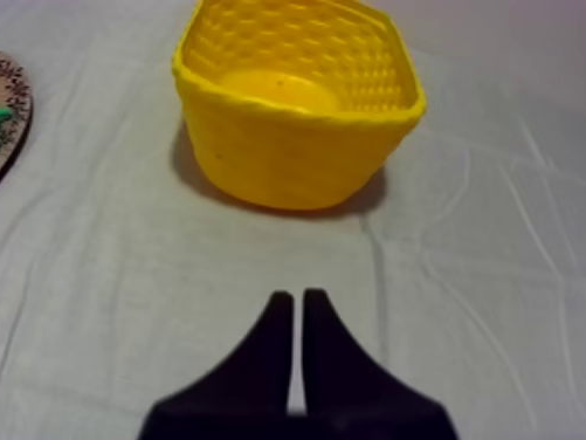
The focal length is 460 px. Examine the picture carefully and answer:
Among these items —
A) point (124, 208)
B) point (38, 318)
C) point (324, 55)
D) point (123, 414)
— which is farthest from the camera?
point (324, 55)

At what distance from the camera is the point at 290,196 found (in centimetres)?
32.7

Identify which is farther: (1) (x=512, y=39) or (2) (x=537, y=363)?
(1) (x=512, y=39)

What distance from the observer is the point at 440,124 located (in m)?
0.483

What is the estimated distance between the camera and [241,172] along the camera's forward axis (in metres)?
0.312

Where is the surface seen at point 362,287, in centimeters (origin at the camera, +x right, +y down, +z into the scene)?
(4.9, 4.8, 31.8)

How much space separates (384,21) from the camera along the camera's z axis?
15.83 inches

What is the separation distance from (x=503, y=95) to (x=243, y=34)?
378mm

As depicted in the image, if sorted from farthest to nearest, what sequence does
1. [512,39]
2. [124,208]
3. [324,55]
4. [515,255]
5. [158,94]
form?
1. [512,39]
2. [324,55]
3. [158,94]
4. [515,255]
5. [124,208]

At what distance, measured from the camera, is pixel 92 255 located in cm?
28.4

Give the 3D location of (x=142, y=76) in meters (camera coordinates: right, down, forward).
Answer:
(-0.151, -0.142, 0.421)

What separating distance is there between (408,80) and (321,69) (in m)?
0.139

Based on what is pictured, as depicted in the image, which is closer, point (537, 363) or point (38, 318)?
point (38, 318)

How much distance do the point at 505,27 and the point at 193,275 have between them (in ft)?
1.797

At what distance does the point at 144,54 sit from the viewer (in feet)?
1.472

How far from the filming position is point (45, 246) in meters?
0.279

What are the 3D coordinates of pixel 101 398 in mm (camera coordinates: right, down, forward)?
(-109, 100, 226)

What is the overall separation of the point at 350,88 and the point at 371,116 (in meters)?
0.180

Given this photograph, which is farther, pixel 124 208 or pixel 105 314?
pixel 124 208

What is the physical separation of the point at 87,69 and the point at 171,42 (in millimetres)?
106

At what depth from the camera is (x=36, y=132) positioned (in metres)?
0.343

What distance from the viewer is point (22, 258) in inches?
10.55

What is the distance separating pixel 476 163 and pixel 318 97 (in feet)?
0.589
